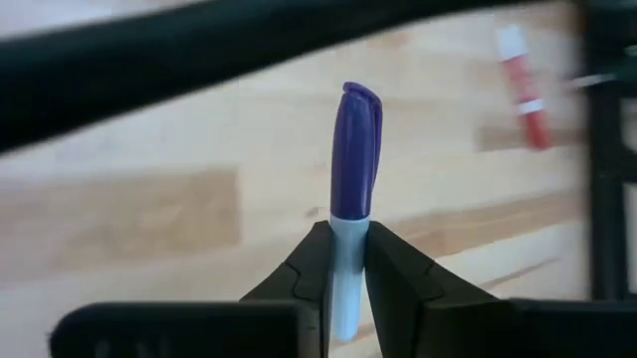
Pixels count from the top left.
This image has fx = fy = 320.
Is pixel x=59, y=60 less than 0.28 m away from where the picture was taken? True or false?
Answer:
true
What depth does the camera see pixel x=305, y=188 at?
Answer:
around 0.216 m
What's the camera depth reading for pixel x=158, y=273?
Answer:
around 0.174 m
